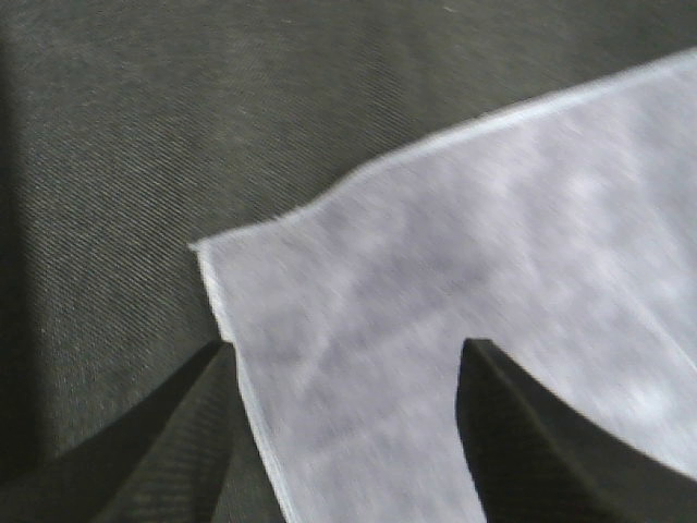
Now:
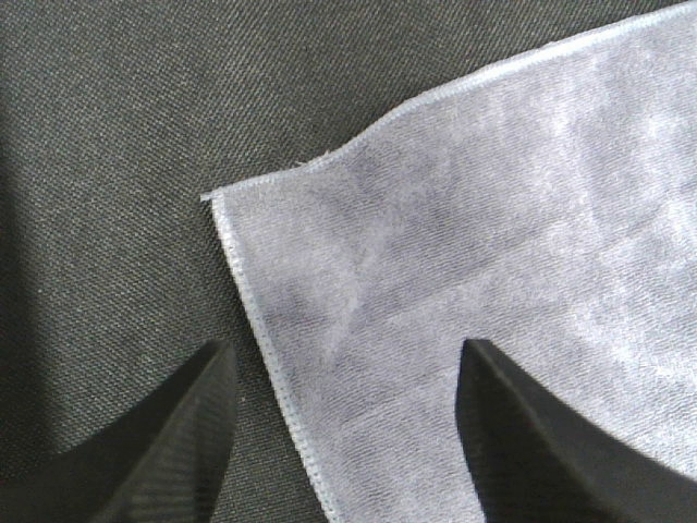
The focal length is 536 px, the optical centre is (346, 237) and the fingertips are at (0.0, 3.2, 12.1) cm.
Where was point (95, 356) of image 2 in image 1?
[89, 391]
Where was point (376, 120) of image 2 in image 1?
[342, 181]
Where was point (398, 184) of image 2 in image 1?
[362, 237]
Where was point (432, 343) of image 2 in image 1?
[395, 380]
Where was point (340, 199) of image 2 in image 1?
[311, 249]
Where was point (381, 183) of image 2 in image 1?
[347, 235]
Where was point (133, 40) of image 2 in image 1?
[135, 114]
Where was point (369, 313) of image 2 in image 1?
[337, 351]
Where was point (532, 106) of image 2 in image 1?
[476, 170]
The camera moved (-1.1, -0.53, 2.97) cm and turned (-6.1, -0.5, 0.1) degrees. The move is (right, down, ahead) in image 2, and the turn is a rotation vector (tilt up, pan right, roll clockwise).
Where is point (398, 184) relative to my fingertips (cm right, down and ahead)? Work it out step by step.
Match in image 1: (362, 237)
Lens distortion: small
Corrected for the turn = (362, 237) rotated by (6.1, 0.5, -0.1) degrees = (367, 180)
Disparity in x = 367 - 398 = -31 px
Pixels from centre = 367 - 346 = 21 px
Depth = (focal length * move right - pixels from centre * move ahead) / disparity = (536 * (-1.1) - 21 * 2.97) / (-31) = (-589.6 - 62.37) / (-31) = -651.97 / (-31) = 21.0 cm
Right of the camera = (x - centre x) * depth / focal length = (398 - 346) * 21.0 / 536 = 2.0 cm
Down from the camera = (y - centre y) * depth / focal length = (184 - 237) * 21.0 / 536 = -2.1 cm
Offset = (right, down, depth) - fingertips = (2.0, -2.1, 21.0) - (0.0, 3.2, 12.1) = (2.0, -5.3, 8.9) cm
Is that point where the fingertips would close? no
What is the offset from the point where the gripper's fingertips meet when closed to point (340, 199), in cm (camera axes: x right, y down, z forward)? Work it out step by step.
Match in image 1: (311, 249)
Lens distortion: small
Corrected for the turn = (311, 249) rotated by (6.1, 0.5, -0.1) degrees = (316, 192)
Disparity in x = 316 - 340 = -24 px
Pixels from centre = 316 - 346 = -30 px
Depth = (focal length * move right - pixels from centre * move ahead) / disparity = (536 * (-1.1) - (-30) * 2.97) / (-24) = (-589.6 - (-89.1)) / (-24) = -500.5 / (-24) = 20.9 cm
Right of the camera = (x - centre x) * depth / focal length = (340 - 346) * 20.9 / 536 = -0.2 cm
Down from the camera = (y - centre y) * depth / focal length = (199 - 237) * 20.9 / 536 = -1.5 cm
Offset = (right, down, depth) - fingertips = (-0.2, -1.5, 20.9) - (0.0, 3.2, 12.1) = (-0.2, -4.7, 8.8) cm
Is that point where the fingertips would close? no
